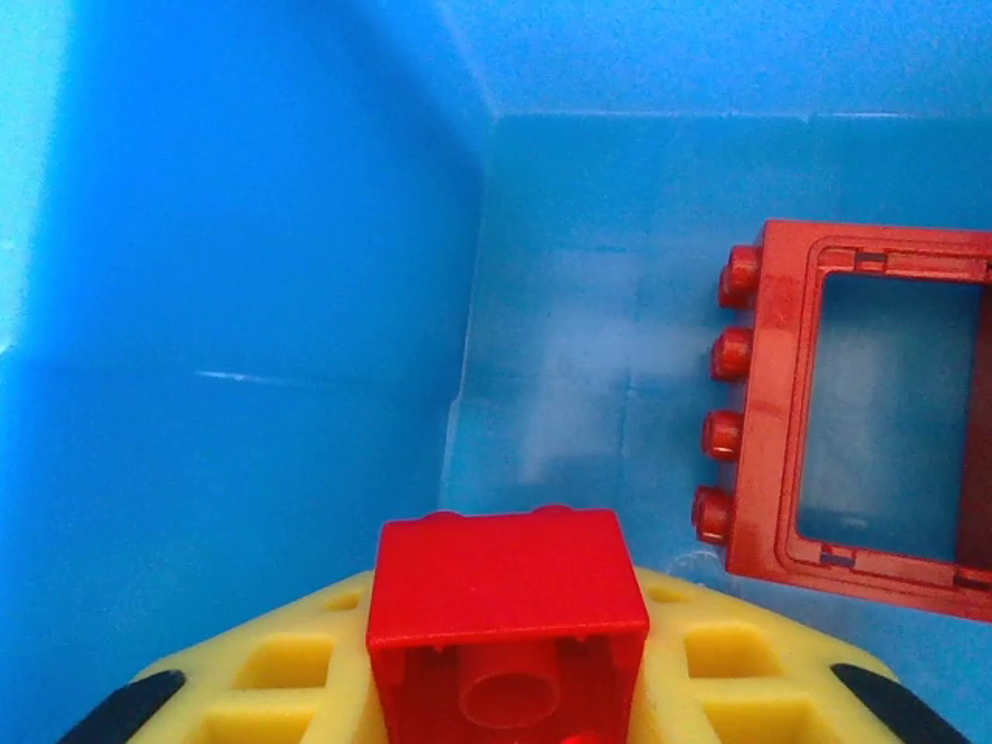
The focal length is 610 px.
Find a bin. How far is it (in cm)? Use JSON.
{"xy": [352, 264], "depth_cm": 10.5}
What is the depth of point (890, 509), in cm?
12.4
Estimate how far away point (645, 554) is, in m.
0.138
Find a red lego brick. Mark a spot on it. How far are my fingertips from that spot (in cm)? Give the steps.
Where the fingertips would meet: at (505, 601), depth ≈ 9.3 cm
Red lego brick: at (507, 620), depth ≈ 6.1 cm
Forward = object depth - fingertip depth = 6.1 - 9.3 = -3.2 cm
Right of the fingertips ≈ 0.0 cm
Down from the fingertips ≈ -1.0 cm
Distance = √(forward² + right² + down²) = √((-3.2)² + 0.0² + (-1.0)²) = 3.4 cm
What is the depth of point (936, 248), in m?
0.102
